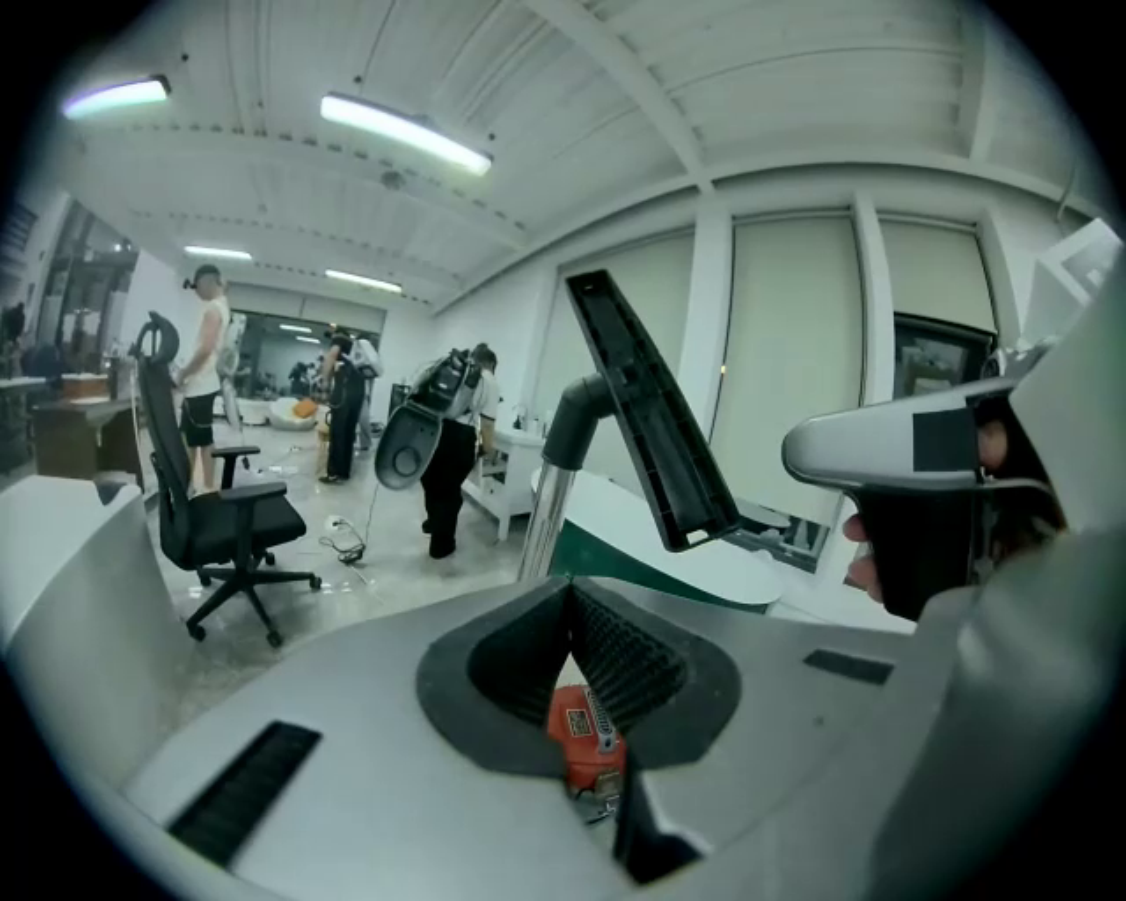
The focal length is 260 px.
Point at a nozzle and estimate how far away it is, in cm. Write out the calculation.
Location: (641, 414)
Edge pixels: (617, 418), (681, 393)
Apparent size = √((681 − 617)² + (418 − 393)²) = 69 px
Actual size ≈ 4.7 cm
Depth = focal length × actual size ÷ apparent size = 260 × 4.7 ÷ 69 = 17.7 cm
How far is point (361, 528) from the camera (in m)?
1.526
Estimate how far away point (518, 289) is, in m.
2.866
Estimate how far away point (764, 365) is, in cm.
128.3
